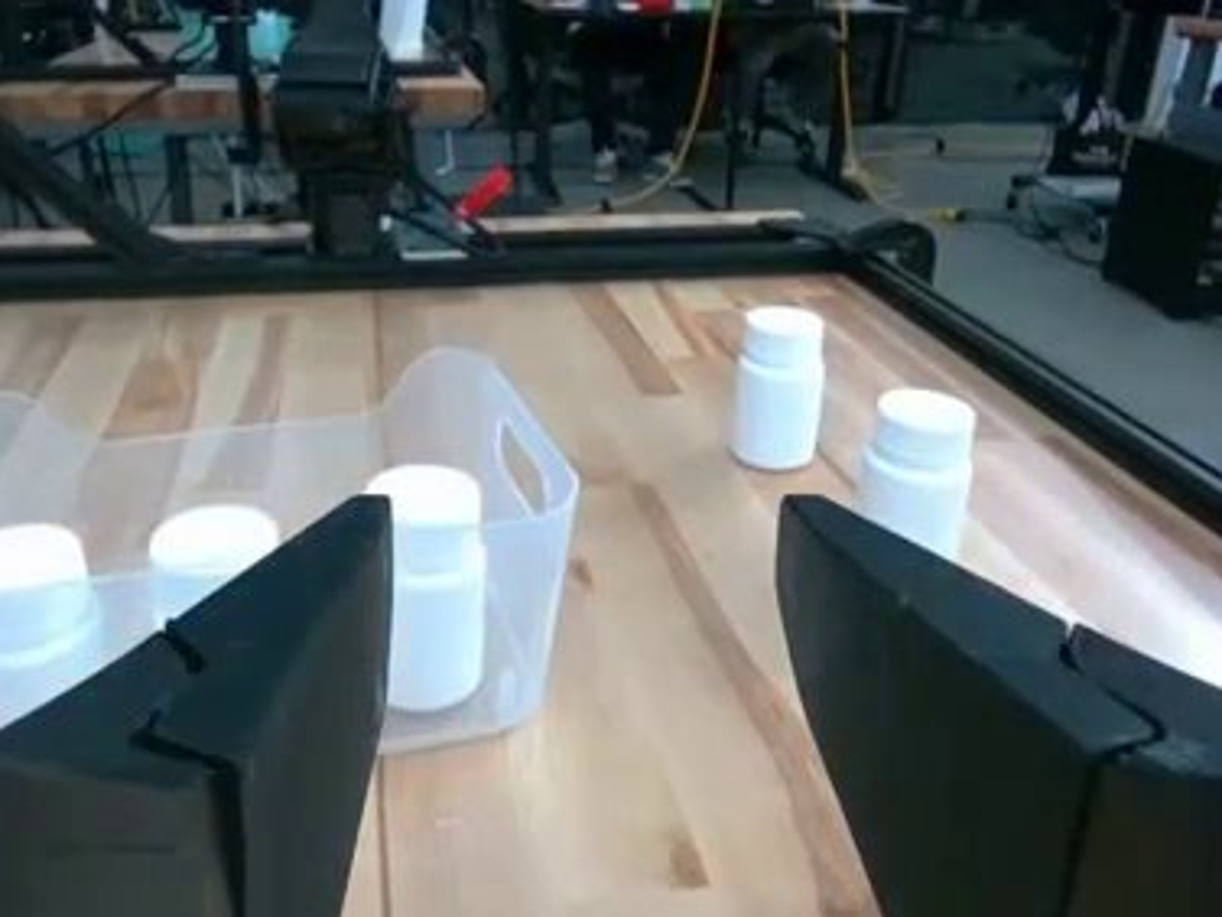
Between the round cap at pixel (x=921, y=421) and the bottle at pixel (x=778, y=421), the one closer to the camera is the round cap.
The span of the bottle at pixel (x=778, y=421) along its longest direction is 78 mm.
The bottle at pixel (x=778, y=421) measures 38 mm across.
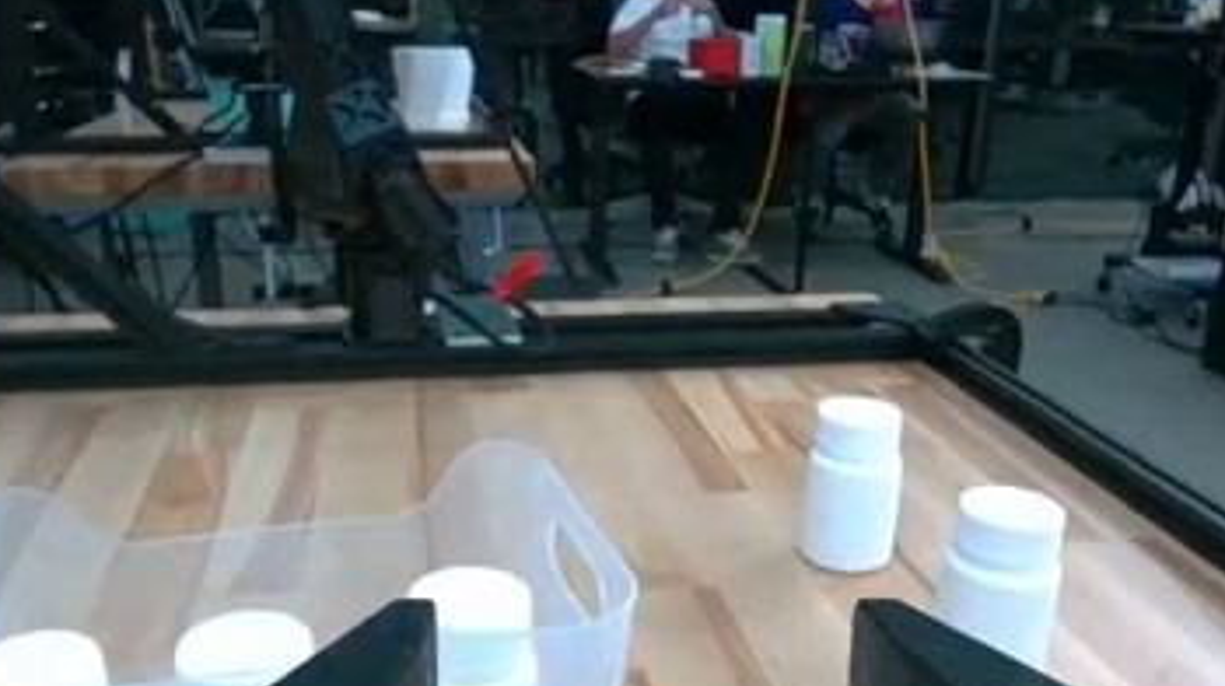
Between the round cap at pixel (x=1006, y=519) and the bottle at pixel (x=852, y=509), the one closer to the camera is the round cap.
